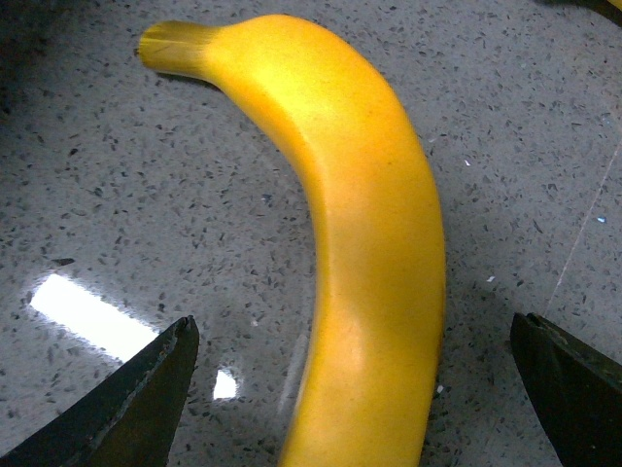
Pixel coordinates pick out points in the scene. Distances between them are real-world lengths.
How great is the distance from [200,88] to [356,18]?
0.068 metres

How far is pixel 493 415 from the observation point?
133mm

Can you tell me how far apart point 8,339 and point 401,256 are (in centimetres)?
12.0

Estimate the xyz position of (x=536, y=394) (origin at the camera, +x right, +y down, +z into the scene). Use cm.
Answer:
(5.4, 3.7, 9.1)

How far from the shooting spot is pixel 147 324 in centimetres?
12.2

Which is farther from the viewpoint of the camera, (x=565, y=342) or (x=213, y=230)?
(x=213, y=230)

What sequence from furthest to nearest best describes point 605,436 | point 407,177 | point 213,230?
point 213,230
point 407,177
point 605,436

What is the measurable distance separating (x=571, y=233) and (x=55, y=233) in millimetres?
183

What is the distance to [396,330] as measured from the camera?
0.097 metres

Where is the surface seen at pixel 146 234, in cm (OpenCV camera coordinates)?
(-5.5, -0.1, 12.8)

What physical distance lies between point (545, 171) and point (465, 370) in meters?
0.083

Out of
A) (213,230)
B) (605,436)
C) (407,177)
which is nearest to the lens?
(605,436)

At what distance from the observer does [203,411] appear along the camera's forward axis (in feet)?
0.393

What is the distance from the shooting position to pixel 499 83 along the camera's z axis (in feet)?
0.506

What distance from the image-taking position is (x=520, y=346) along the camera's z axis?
9.8 cm

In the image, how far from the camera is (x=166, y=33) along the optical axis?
0.403 feet

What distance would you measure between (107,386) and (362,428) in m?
0.058

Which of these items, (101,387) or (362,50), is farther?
(362,50)

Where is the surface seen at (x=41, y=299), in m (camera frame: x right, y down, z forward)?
(-0.085, 0.019, 0.120)

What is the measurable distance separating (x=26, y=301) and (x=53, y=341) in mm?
16

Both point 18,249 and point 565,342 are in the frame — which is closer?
point 565,342

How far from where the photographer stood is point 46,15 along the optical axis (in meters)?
0.137

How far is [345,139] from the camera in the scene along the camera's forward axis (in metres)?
0.105
